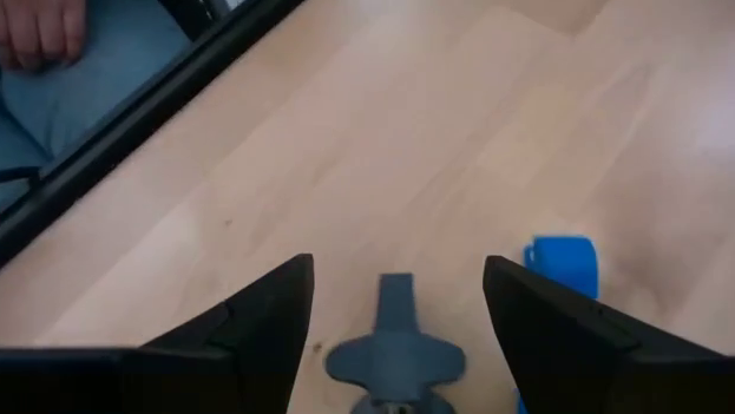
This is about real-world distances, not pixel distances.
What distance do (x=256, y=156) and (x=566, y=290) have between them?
151 mm

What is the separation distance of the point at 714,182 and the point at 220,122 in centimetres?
22.5

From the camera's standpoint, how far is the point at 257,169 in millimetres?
185

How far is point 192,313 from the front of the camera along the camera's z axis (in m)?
0.160

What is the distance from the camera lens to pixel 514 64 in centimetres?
18.9

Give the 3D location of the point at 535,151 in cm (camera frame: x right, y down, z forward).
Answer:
(7.4, -2.4, 16.8)

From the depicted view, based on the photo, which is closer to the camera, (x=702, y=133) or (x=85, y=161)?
(x=702, y=133)

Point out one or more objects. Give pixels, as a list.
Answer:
- stapler remover [393, 349]

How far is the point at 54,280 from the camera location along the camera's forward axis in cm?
17.5

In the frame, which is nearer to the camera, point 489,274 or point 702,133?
point 489,274

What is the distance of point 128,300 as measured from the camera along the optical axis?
166mm

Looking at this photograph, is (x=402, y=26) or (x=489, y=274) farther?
(x=402, y=26)

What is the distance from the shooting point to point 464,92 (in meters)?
0.186

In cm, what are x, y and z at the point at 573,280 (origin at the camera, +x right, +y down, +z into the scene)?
(6.7, 2.4, 12.4)

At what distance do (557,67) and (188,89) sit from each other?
7.60 inches

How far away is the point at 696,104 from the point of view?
0.546 feet

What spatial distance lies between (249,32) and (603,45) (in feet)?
0.620

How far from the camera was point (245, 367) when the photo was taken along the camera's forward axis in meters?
0.062
